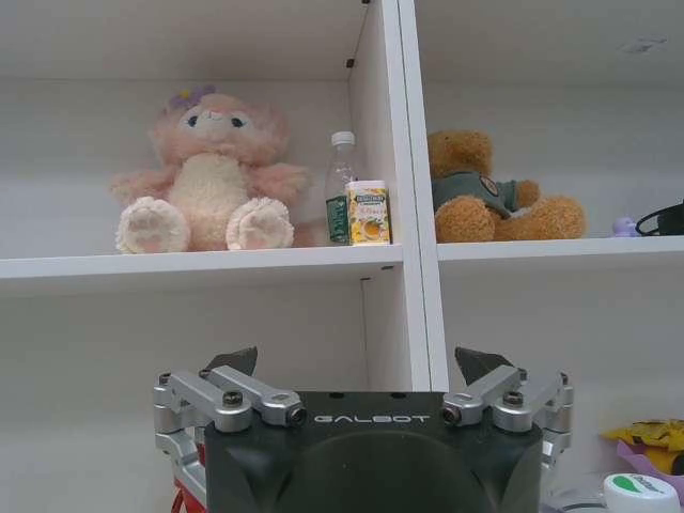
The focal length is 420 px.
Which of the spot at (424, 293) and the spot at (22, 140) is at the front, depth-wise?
The spot at (424, 293).

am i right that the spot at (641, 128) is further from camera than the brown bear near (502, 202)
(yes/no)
Yes.

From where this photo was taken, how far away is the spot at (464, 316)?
0.680 metres.

